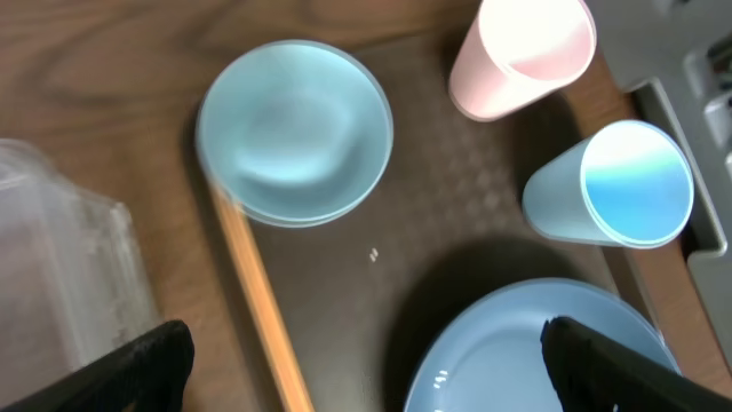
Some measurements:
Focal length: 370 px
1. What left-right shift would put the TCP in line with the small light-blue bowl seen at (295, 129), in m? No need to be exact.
0.06 meters to the left
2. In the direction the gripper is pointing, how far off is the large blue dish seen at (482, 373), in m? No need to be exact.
0.12 meters
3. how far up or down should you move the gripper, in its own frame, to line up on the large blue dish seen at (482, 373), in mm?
158 millimeters down
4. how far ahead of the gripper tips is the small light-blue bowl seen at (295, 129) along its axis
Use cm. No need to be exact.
21 centimeters
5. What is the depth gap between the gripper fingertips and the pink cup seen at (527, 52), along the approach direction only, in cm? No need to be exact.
23 centimeters
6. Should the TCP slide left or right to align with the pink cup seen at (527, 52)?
right
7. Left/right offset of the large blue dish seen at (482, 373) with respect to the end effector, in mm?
84 millimeters to the right
